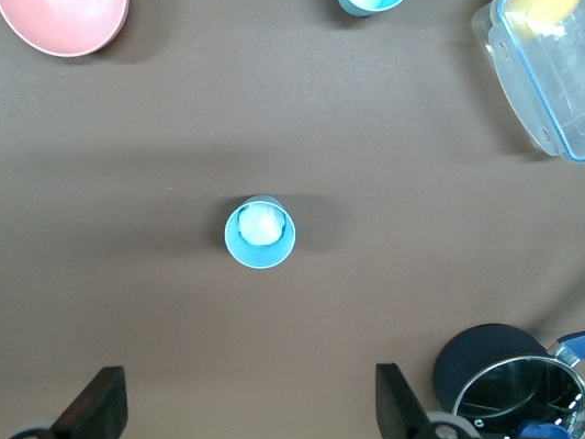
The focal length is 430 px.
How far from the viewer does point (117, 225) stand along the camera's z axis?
0.53 metres

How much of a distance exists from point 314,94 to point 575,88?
28.0cm

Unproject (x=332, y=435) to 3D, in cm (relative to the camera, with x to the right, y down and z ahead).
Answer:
(5.8, 31.8, 62.6)

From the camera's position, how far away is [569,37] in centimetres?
44.5

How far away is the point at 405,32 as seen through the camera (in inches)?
18.90

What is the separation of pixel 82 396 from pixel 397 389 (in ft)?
0.31

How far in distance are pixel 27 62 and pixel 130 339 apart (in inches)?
14.52

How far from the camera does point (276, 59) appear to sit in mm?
483

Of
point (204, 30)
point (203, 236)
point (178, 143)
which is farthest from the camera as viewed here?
point (203, 236)

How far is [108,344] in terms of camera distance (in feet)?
1.88

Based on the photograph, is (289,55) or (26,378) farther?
(26,378)

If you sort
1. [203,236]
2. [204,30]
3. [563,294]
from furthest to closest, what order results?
1. [563,294]
2. [203,236]
3. [204,30]

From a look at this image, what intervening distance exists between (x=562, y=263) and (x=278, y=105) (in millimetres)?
422

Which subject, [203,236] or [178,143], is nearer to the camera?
[178,143]

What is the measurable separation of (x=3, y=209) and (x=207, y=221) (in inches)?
10.12

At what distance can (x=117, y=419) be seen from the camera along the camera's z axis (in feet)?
0.47

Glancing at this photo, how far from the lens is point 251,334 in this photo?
1.892 ft

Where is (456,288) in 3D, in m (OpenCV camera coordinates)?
(0.216, 0.091, 0.567)

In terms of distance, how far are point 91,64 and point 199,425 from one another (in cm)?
50.7

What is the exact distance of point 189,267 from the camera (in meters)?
0.55

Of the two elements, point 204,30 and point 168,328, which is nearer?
point 204,30

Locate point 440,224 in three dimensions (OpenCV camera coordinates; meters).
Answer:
(0.187, 0.006, 0.542)

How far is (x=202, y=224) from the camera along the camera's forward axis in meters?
0.53
